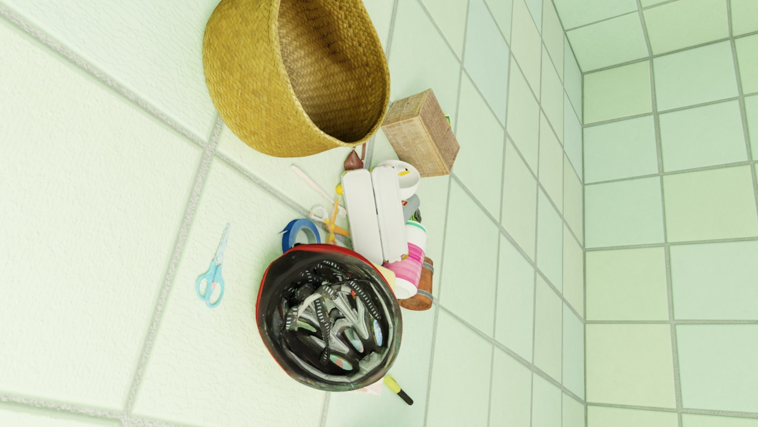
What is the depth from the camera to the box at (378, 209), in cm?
112.8
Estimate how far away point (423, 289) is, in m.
1.254
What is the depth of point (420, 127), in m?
1.282
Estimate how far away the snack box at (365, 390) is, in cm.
101.6
